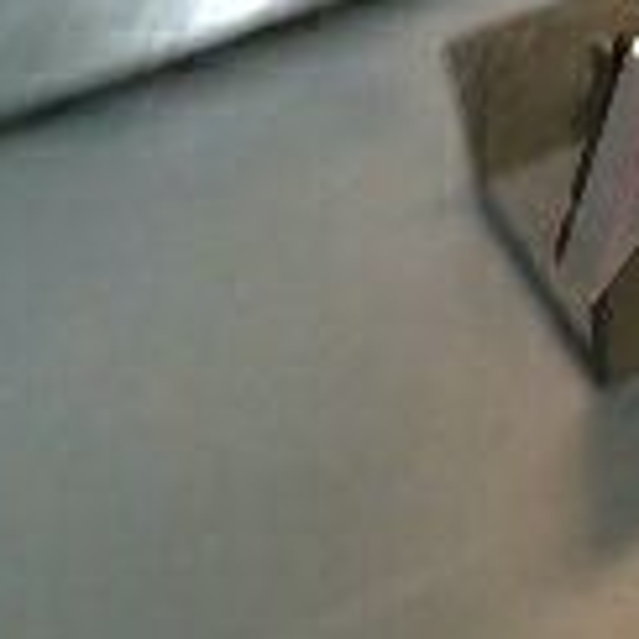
Measured from the camera, point 201,474 is 0.230 meters away.
The camera is separated from point 107,128 by 0.370 meters.
Of point 295,274 and point 49,536, the one in front from the camera's view is point 49,536.
Comparing how far point 369,384 and point 212,149 are from the camera, the nearer is point 369,384.
